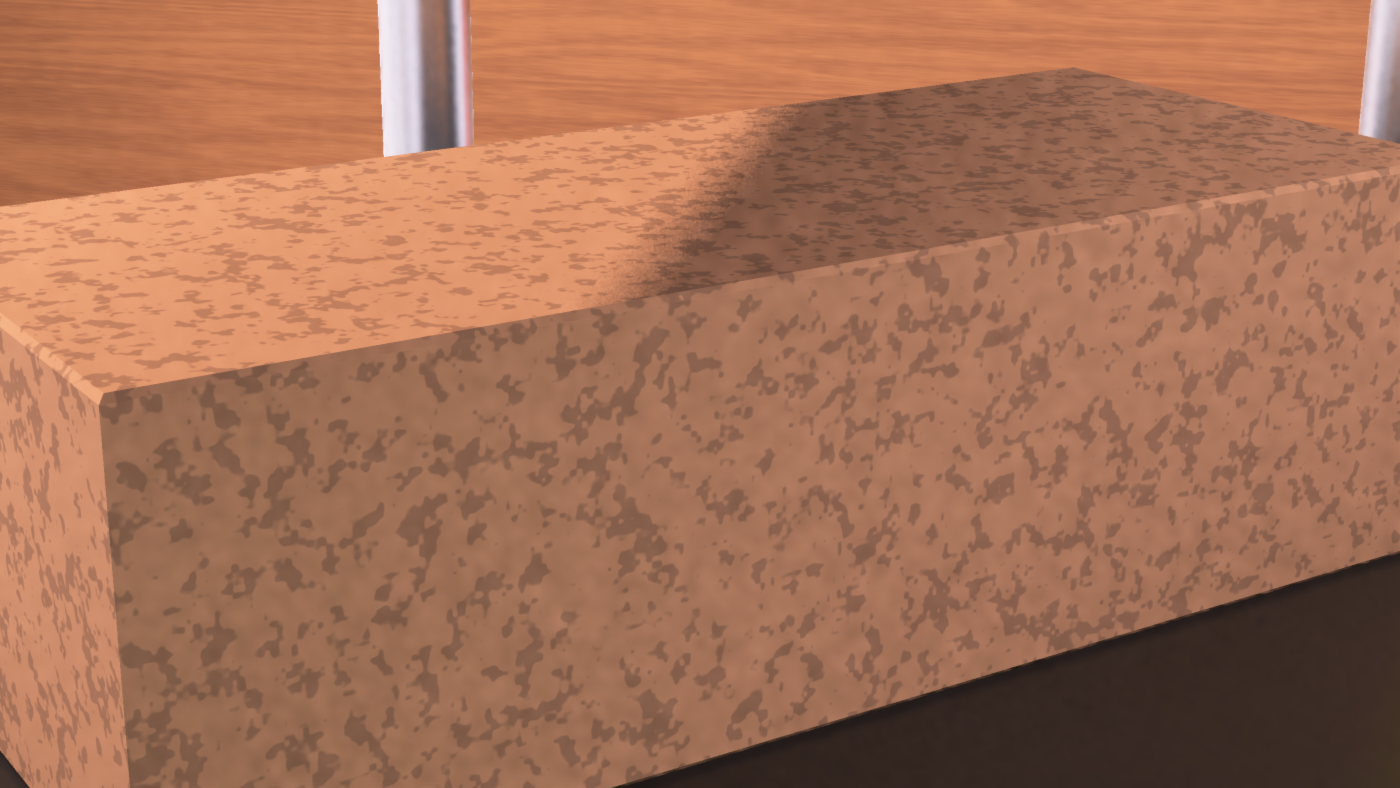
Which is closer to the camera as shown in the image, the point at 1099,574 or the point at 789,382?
the point at 789,382

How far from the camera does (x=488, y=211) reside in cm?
27.7

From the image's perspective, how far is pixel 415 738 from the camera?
241mm

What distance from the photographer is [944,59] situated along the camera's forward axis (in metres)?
3.337

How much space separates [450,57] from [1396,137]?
20.8 centimetres

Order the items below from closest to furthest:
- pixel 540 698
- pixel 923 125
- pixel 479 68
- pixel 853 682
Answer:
pixel 540 698, pixel 853 682, pixel 923 125, pixel 479 68

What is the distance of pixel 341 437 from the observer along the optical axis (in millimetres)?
226

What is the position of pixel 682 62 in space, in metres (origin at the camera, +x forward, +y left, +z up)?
(3.455, 0.026, 0.489)

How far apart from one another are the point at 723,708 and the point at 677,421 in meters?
0.036

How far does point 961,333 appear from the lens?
0.267m

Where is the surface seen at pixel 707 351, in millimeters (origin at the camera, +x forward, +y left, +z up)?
(248, -1, 4)

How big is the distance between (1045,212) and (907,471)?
0.036 metres

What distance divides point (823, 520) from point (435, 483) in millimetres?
50

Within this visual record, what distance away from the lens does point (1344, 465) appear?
311 mm

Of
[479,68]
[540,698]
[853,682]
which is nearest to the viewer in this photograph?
[540,698]

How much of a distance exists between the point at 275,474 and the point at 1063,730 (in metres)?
0.101

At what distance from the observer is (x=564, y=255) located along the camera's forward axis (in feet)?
0.848

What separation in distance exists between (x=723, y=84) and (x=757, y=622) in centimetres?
322.1

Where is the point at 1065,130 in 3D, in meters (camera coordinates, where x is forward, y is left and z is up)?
(0.322, -0.050, 0.036)

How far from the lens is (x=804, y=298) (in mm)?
253

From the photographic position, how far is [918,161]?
0.303 m

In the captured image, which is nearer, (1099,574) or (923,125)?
(1099,574)

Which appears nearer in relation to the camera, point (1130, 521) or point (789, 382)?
point (789, 382)
